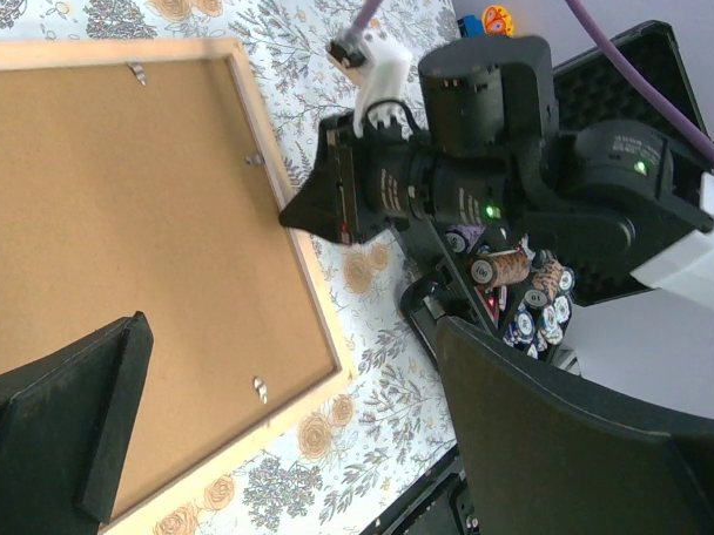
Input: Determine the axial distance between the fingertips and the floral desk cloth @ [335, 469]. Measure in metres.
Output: 0.071 m forward.
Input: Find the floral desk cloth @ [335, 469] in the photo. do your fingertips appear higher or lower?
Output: In the photo, the fingertips appear higher than the floral desk cloth @ [335, 469].
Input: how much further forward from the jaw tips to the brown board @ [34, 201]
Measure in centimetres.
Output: That'd be 16.6 cm.
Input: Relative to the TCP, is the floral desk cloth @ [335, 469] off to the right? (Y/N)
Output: Y.
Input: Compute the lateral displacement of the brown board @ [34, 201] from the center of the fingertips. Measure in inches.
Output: From here, 6.9 in left.
